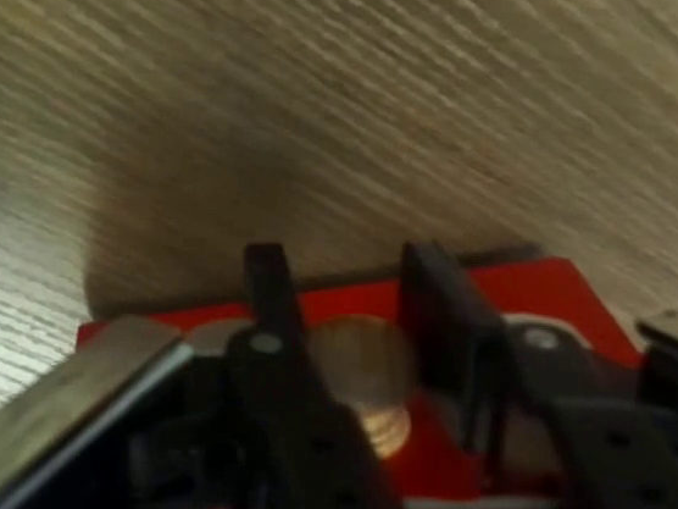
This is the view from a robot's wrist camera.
Input: Find the distance between the spot at pixel (x=287, y=158) and the spot at pixel (x=665, y=116).
[A] 4.8 centimeters
[B] 8.3 centimeters
[C] 2.7 centimeters
[D] 14.5 centimeters
Output: B
Input: For this image, determine the depth of the spot at pixel (x=299, y=126).
[A] 19.3 centimeters
[B] 40.1 centimeters
Output: A
Input: How far is the spot at pixel (x=287, y=158) from me, looking through this camera?
[A] 31.1 centimeters
[B] 19.7 centimeters
Output: B
Input: Out of the spot at pixel (x=665, y=116) and the spot at pixel (x=185, y=413), which is closer in?
[A] the spot at pixel (x=185, y=413)
[B] the spot at pixel (x=665, y=116)
Output: A
Input: Quick check: how far is the spot at pixel (x=71, y=281) from the spot at pixel (x=523, y=111)?
[A] 5.1 centimeters
[B] 11.0 centimeters
Output: B
